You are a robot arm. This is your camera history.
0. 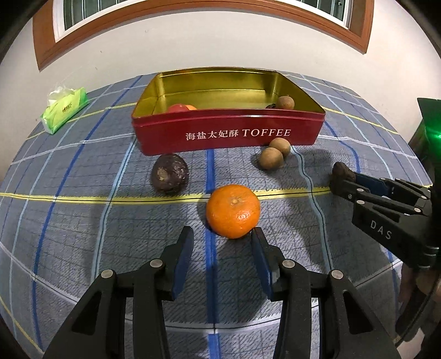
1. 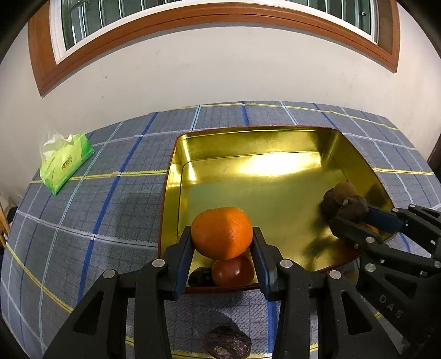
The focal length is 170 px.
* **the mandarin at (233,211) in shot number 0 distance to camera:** 117 mm.
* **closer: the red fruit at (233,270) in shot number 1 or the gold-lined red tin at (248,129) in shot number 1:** The red fruit.
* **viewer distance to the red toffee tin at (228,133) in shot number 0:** 179 mm.
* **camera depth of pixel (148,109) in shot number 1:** 491 mm.
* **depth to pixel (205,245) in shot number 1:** 96 mm.
